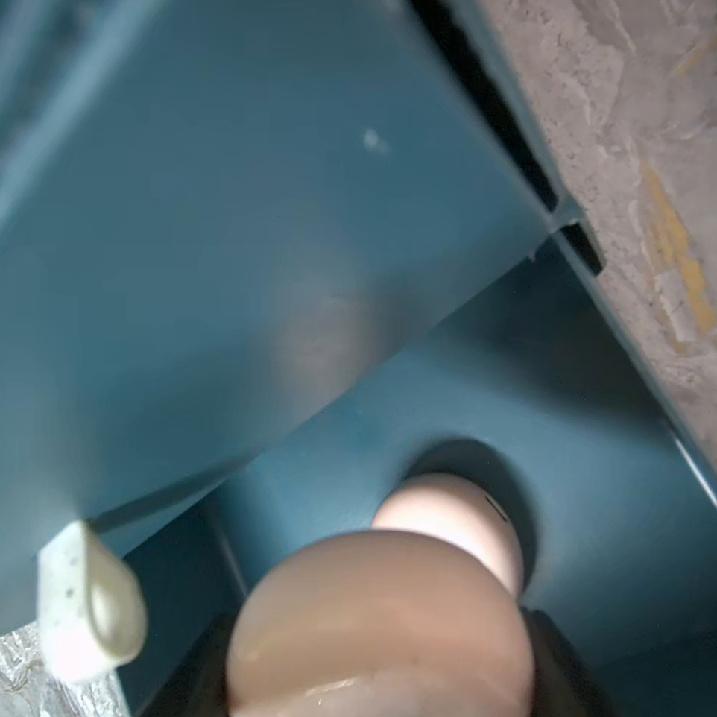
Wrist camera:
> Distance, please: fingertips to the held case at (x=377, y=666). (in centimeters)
2.4 cm
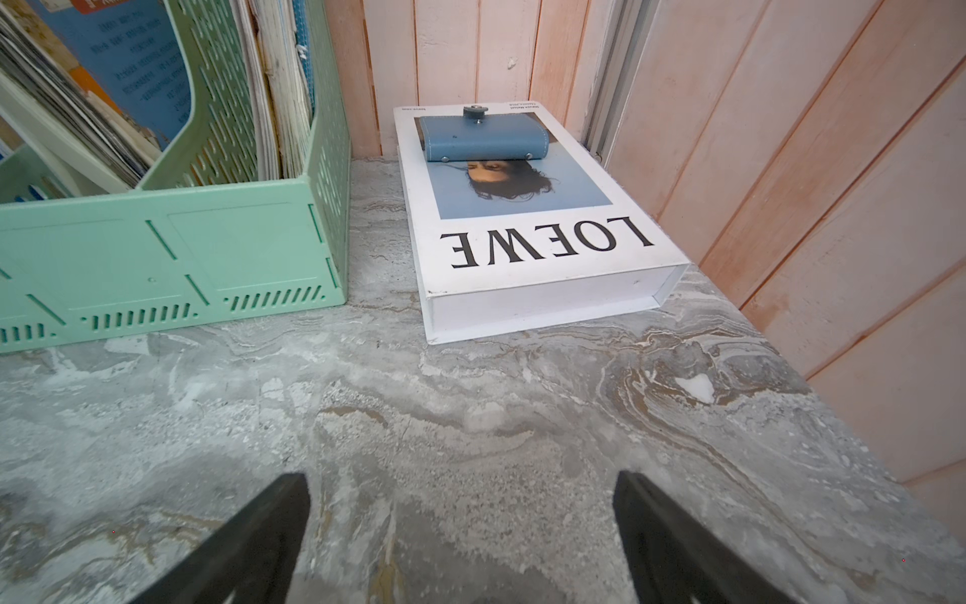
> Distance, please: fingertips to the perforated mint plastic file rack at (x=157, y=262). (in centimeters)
20.9 cm
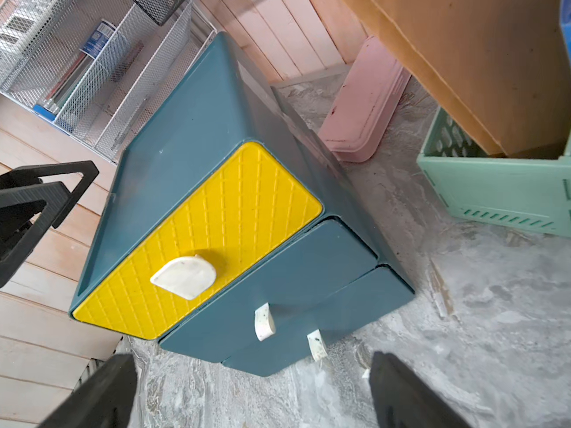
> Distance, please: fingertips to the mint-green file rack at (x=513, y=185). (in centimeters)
21.0 cm
